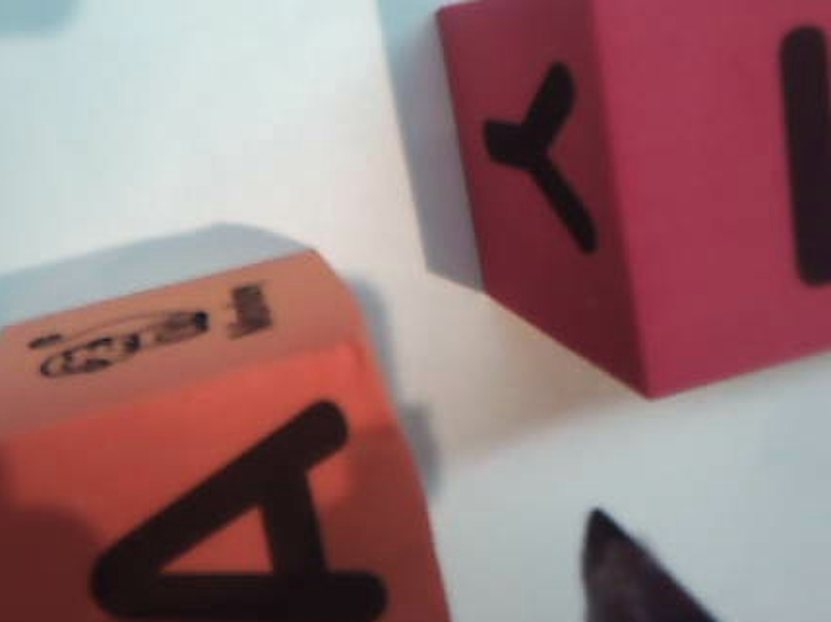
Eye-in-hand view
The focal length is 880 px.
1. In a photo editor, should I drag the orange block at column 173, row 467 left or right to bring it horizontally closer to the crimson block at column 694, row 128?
Right.
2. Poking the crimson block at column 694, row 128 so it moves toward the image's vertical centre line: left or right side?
Right.
